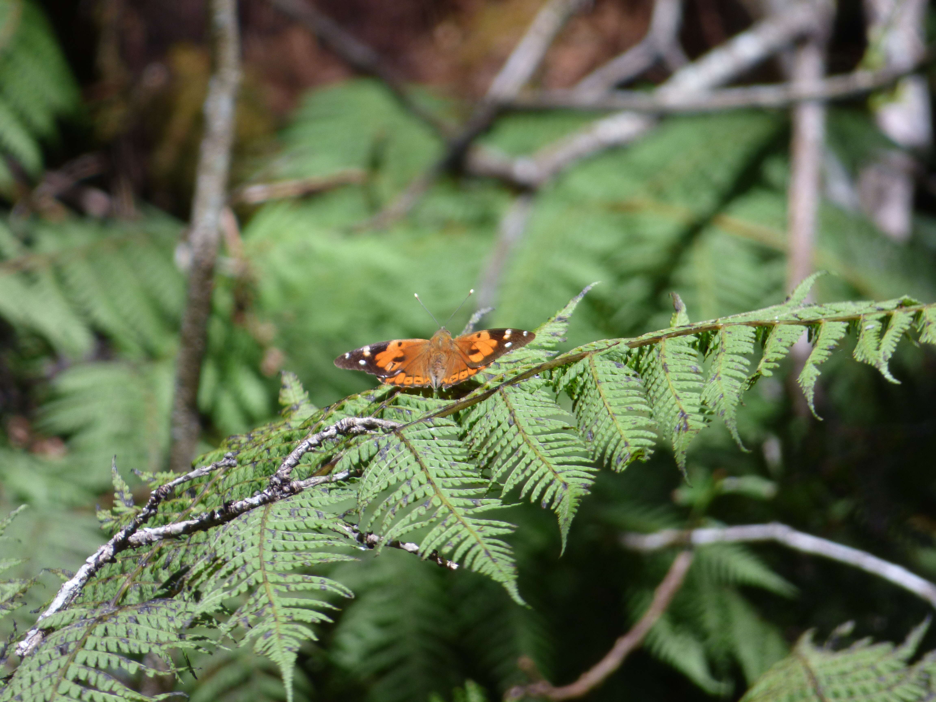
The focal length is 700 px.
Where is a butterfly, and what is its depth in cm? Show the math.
Pixel: (434, 356)
Endpoints: (339, 367), (535, 337)
Size in pixels = √((535 − 339)² + (367 − 337)²) = 198 px
True size ≈ 6.2 cm
Distance from the camera = focal length × true size ÷ size in pixels = 700 × 6.2 ÷ 198 = 21.9 cm
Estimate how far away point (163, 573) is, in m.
0.168
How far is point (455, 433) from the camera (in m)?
0.181
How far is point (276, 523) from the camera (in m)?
0.161
